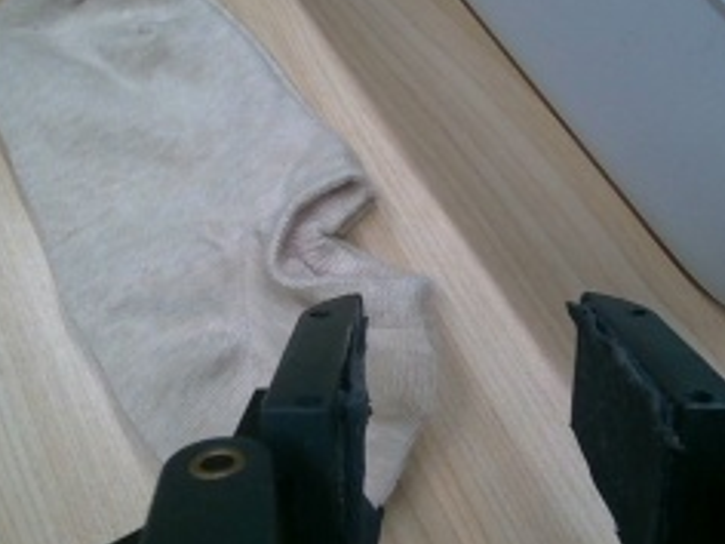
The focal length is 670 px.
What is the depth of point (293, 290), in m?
0.178
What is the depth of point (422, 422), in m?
0.168
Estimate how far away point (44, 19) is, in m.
0.213
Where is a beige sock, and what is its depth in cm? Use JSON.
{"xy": [195, 189], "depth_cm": 19.2}
